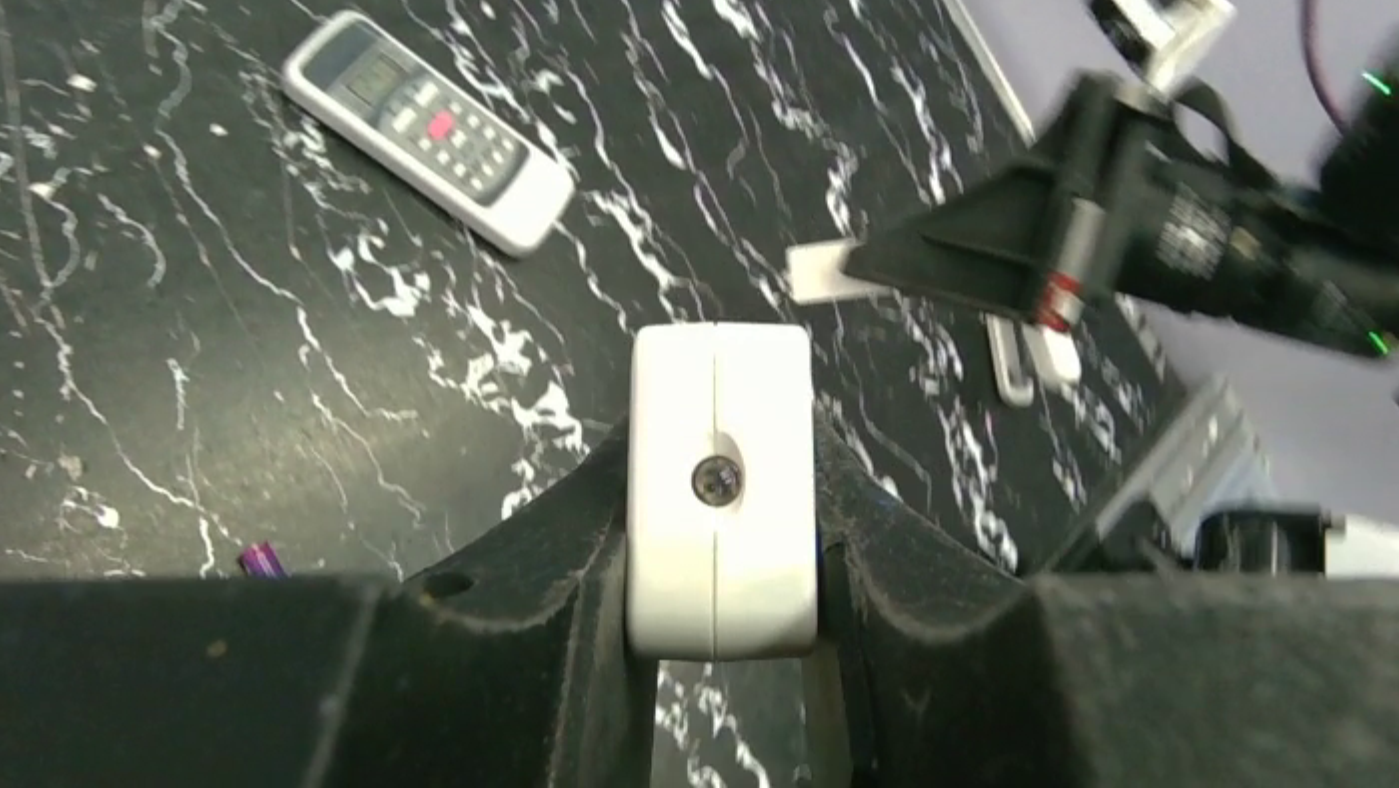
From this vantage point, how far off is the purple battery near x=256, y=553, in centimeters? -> I'd estimate 31.5 cm.
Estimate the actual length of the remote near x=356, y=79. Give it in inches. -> It measures roughly 5.3 in.
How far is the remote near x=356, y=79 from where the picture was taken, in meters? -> I'd estimate 0.390 m.
